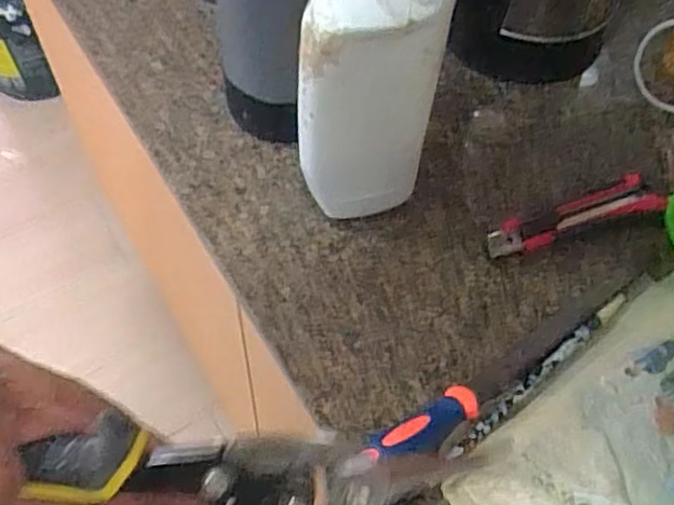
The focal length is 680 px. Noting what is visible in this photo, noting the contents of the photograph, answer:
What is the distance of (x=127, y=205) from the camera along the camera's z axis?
1635 millimetres

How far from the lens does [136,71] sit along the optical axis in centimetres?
59.7

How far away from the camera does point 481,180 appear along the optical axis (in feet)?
1.816

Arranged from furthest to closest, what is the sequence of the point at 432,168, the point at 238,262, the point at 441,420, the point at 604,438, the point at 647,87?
the point at 647,87
the point at 432,168
the point at 238,262
the point at 441,420
the point at 604,438

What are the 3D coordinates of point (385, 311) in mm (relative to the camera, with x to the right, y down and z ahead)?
(34, 42, 483)

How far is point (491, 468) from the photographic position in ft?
1.346

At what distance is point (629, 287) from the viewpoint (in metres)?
0.481

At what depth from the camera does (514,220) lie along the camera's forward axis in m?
0.524

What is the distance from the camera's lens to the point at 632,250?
1.690 ft

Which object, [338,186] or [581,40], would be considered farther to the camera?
[581,40]

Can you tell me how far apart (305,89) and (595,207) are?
26.0 cm

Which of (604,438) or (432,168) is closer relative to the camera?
(604,438)

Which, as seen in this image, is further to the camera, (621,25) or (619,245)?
(621,25)

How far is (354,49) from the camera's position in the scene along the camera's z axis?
1.246 feet

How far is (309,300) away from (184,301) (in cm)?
131.1

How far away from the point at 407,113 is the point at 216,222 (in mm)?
171

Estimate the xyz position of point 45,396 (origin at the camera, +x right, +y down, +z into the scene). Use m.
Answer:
(-0.113, 0.056, 0.264)

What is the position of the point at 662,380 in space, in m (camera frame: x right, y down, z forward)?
(0.208, 0.082, 0.434)

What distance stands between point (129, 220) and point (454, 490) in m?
1.385

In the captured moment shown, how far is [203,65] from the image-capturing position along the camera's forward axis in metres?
0.606

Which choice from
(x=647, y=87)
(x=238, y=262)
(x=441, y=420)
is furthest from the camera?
(x=647, y=87)

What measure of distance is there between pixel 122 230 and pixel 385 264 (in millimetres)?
1303

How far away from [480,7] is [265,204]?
24.8 cm
